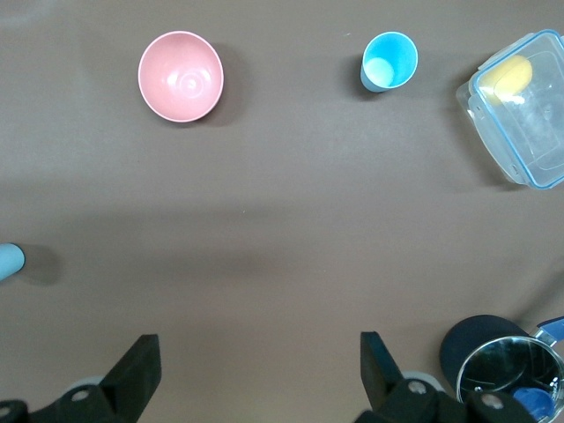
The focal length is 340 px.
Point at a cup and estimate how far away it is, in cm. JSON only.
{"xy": [390, 55], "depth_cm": 53.0}
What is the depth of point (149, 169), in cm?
60.4
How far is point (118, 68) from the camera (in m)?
0.58
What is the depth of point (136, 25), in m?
0.57
